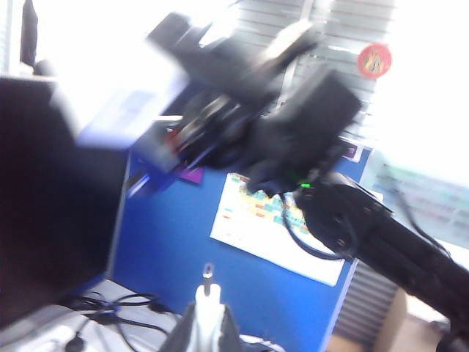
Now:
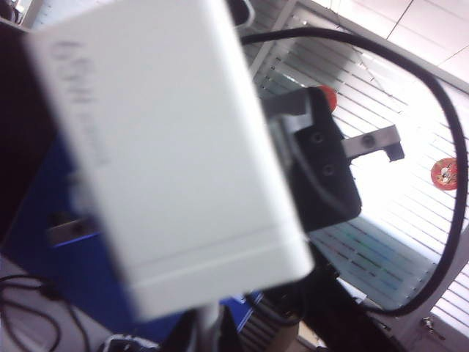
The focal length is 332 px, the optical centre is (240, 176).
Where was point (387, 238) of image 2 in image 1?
out of view
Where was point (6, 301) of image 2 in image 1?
[122, 320]
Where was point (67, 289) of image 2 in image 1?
[171, 300]
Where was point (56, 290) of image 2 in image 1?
[161, 303]
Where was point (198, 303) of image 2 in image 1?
moved
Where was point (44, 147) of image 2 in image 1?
[115, 178]
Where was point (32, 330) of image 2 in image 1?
[148, 342]
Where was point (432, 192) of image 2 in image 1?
out of view
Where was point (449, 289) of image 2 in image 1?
out of view
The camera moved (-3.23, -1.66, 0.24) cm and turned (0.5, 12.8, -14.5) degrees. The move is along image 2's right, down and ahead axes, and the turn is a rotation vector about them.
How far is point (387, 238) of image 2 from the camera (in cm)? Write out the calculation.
Same point in image 1: out of view, so can't triangulate
Estimated depth ≈ 179.5 cm
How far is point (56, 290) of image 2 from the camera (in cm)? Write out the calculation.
Same point in image 1: (161, 303)
Lens distortion: small
With the camera's turn undone = (161, 303) rotated by (-0.5, -12.8, 14.5) degrees = (43, 282)
Disparity in x = 43 − 56 = -13 px
Pixels from centre = 43 − 240 = -197 px
Depth = (focal length × move right − pixels from centre × move ahead) ÷ disparity = (332 × (-3.23) − (-197) × 0.24) ÷ (-13) = (-1072.36 − (-47.28)) ÷ (-13) = -1025.08 ÷ (-13) = 78.9 cm
